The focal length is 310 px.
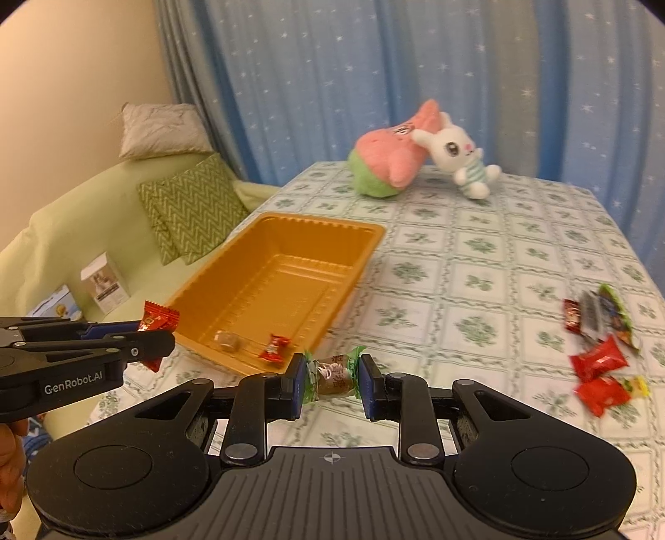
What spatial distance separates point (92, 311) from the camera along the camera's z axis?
100.5 centimetres

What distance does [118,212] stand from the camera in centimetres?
104.8

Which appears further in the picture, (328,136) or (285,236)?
(328,136)

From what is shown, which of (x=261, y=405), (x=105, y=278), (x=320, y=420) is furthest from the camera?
(x=105, y=278)

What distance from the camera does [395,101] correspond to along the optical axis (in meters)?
0.871

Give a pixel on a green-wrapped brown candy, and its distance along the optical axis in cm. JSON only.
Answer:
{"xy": [331, 374], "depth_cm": 13.2}

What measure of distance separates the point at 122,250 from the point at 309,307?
3.667 feet

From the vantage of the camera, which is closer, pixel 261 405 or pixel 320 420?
pixel 261 405

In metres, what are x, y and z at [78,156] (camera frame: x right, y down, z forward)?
(-1.190, -0.618, 1.001)

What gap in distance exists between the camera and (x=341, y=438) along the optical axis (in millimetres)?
273

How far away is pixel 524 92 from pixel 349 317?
683 mm

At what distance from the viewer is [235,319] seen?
1.369 ft

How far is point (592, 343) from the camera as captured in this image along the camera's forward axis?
28.0cm

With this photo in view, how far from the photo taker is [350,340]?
364 millimetres

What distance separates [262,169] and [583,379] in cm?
146.7

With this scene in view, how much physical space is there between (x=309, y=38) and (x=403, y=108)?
41.0 centimetres

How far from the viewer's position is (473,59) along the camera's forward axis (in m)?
0.610

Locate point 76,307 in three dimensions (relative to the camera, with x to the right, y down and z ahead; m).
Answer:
(-0.985, 0.074, 0.902)
